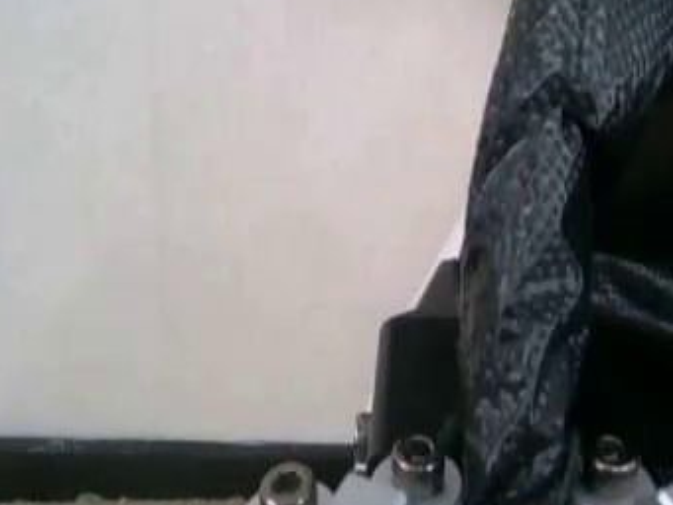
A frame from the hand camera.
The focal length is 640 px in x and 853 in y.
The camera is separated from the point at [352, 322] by 51.2 cm.
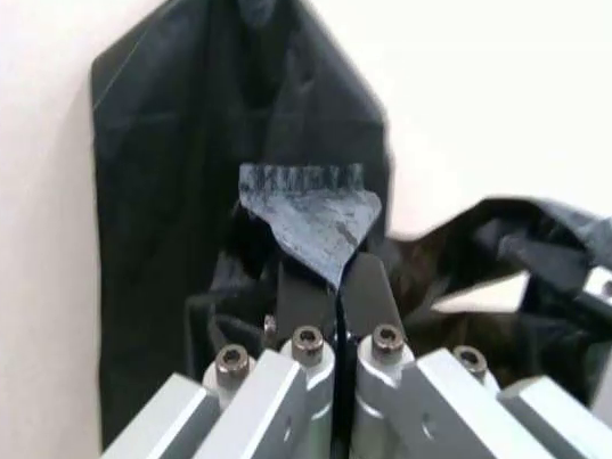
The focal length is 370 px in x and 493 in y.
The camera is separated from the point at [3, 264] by 30.0 cm.
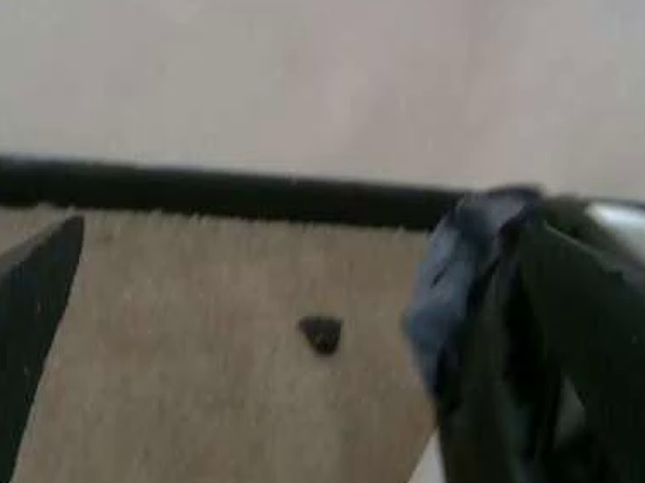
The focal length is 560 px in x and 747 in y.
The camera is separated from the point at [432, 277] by 39.9 cm.
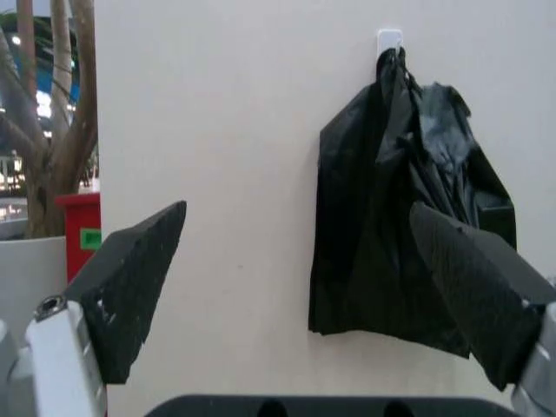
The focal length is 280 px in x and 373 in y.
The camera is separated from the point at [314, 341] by 58.4 cm.
